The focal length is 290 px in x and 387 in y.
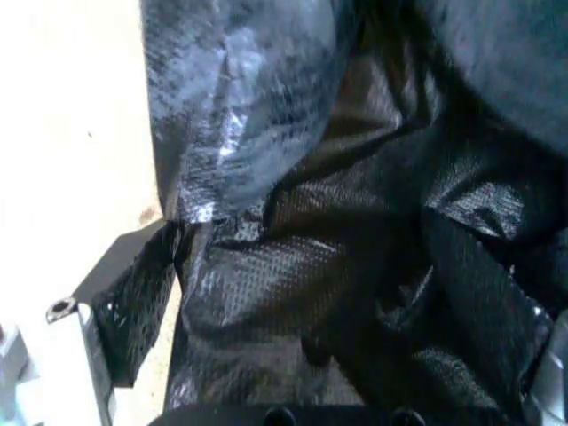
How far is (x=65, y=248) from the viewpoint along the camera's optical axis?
317 millimetres

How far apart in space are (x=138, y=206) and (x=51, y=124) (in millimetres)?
126

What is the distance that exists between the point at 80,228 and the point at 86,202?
2.3 cm

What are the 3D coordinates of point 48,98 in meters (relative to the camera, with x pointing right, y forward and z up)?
(-0.278, 0.335, 0.107)

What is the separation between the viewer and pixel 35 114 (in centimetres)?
33.1

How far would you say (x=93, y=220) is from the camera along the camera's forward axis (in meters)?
0.325

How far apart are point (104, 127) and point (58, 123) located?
2.02 inches

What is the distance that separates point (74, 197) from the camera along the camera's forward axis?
12.81 inches

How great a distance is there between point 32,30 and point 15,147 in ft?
0.370

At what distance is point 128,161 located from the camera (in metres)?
0.339

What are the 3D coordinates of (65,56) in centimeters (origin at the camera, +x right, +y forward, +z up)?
(-26.6, 34.5, 14.9)

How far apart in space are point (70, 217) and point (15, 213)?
2.22 inches

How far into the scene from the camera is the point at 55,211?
320 millimetres

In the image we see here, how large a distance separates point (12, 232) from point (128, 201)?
12.1 cm

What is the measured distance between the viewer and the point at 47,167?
0.325 metres

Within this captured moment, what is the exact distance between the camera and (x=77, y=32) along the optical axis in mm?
351

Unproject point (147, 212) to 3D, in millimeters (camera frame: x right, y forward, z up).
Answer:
(-157, 332, 5)

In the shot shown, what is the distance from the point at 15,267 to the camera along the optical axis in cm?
30.7
